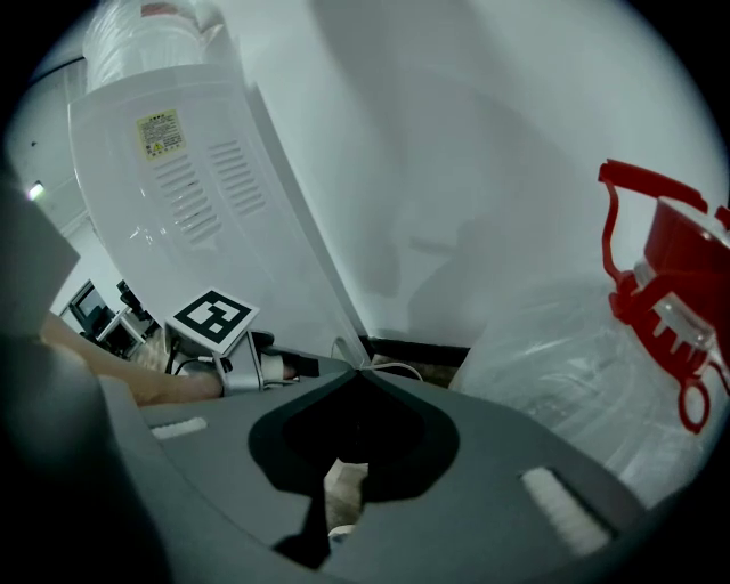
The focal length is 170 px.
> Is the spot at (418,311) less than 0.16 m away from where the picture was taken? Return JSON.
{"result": false}
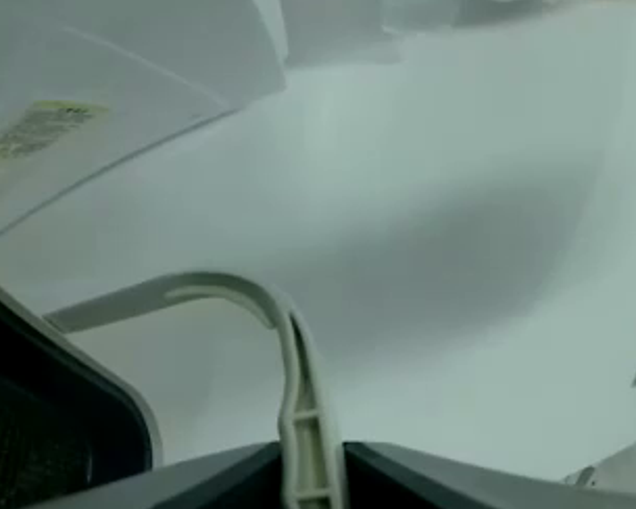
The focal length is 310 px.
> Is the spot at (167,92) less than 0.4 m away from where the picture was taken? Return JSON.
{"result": true}
